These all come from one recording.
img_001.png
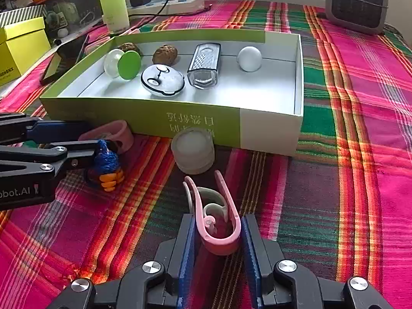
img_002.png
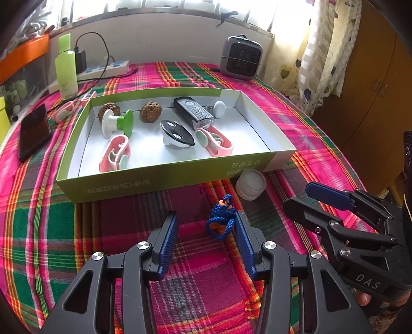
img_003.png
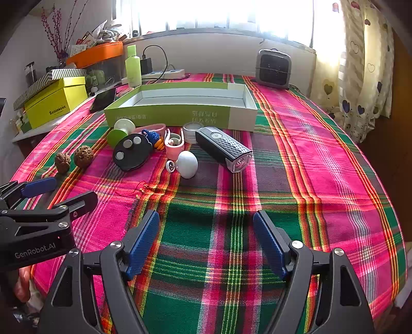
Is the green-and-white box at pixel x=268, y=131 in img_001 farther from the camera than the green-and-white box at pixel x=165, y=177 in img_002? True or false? true
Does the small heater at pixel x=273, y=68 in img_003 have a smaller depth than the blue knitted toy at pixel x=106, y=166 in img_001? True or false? false
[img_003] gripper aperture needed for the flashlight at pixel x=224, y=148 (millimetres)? 30
